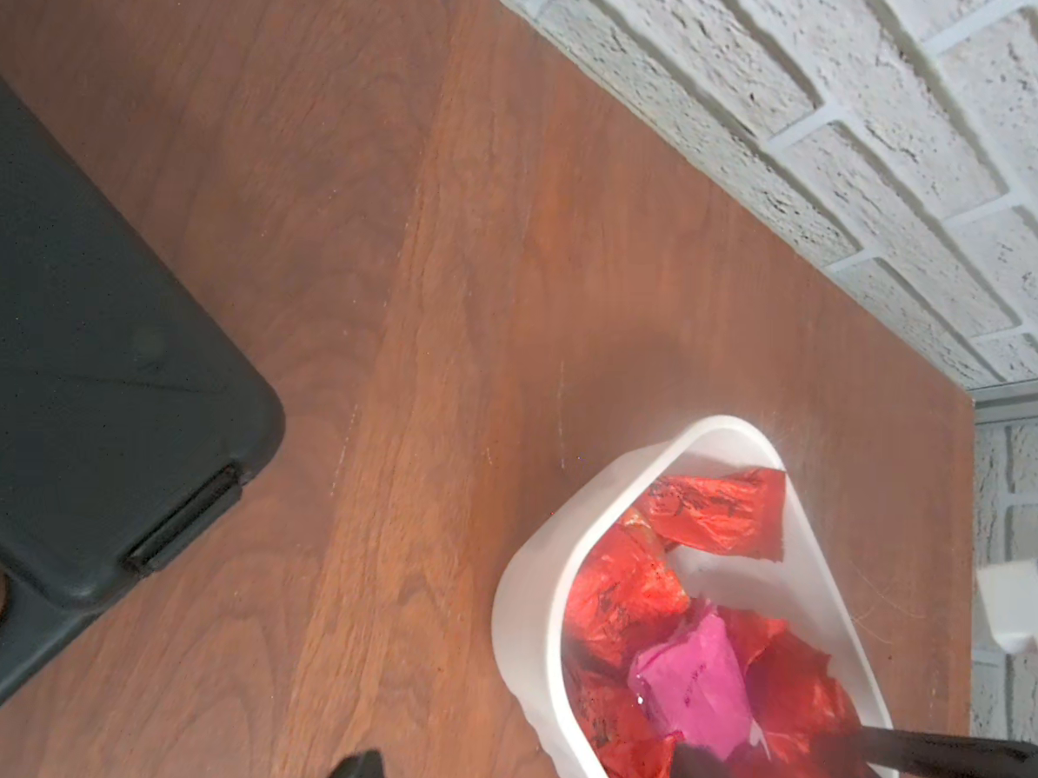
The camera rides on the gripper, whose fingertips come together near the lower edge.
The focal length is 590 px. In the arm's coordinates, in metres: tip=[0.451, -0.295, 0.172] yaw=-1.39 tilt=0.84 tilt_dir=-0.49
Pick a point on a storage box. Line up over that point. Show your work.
Storage box: pixel (738, 443)
Going straight down, the gripper lands at: (297, 637)
Error right in the picture ≈ 0.184 m
Error up in the picture ≈ 0.076 m
Picture right, in the arm's axes = (cos(yaw), sin(yaw)) = (cos(-1.39), sin(-1.39)) = (0.180, -0.984)
Picture up, in the arm's axes = (-sin(yaw), cos(yaw)) = (0.984, 0.180)
Move = error right * picture right + error up * picture up = 0.184 * (0.180, -0.984) + 0.076 * (0.984, 0.180) = (0.108, -0.167) m
Target = tip + move = (0.451, -0.295) + (0.108, -0.167) = (0.559, -0.462) m
Length of the move = sqrt(0.108^2 + (-0.167)^2) = 0.199 m
Lined up already (within 0.02 m)? 0.199 >= 0.02, so no
